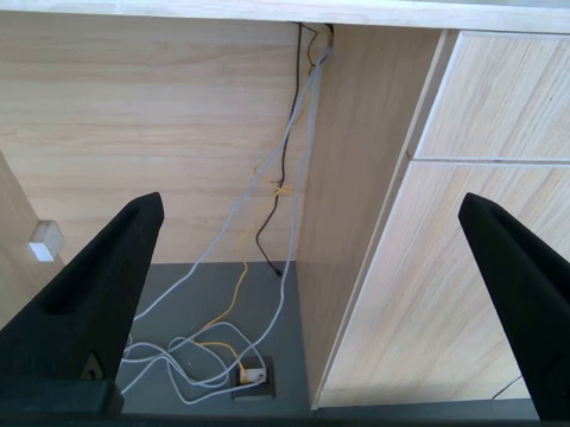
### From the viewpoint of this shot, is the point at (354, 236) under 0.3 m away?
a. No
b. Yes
a

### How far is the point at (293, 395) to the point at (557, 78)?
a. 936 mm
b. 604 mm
a

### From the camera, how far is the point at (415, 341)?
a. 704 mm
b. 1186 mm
a

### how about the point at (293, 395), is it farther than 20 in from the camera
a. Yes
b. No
a

